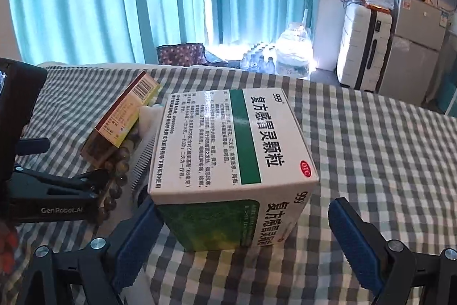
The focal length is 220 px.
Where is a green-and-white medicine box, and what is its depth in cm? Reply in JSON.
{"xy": [233, 145], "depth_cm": 10.7}
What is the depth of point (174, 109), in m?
0.127
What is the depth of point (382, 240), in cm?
7.0
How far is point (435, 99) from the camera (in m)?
1.385
